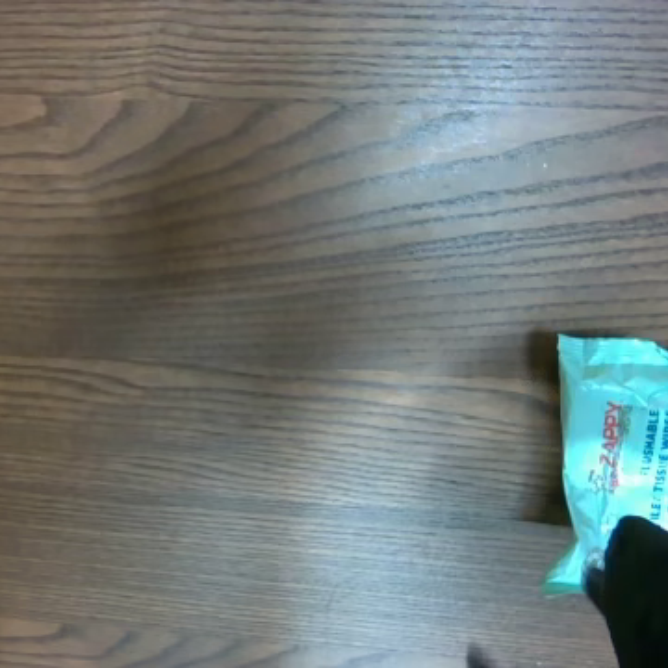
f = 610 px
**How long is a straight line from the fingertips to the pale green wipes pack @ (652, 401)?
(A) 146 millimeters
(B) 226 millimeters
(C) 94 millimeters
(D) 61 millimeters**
B

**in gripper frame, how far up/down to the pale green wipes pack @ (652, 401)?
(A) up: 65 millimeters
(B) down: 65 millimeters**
B

